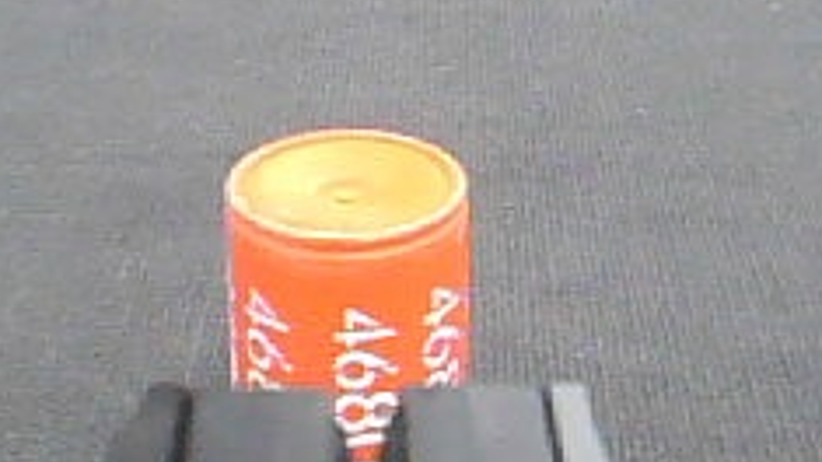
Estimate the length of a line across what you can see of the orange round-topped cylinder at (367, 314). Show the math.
True size ≈ 4.5 cm
Opposite edges: (233, 320), (471, 311)
Size in the image = √((471 - 233)² + (320 - 311)²) = 238 px
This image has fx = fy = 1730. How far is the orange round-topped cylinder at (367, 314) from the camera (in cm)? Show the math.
Distance from the camera = focal length × true size / size in the image = 1730 × 4.5 / 238 = 32.7 cm
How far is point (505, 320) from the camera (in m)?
0.428
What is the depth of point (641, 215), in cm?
47.9
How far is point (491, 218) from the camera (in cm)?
47.7
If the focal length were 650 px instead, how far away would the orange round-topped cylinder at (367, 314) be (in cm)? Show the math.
Distance from the camera = focal length × true size / size in the image = 650 × 4.5 / 238 = 12.3 cm
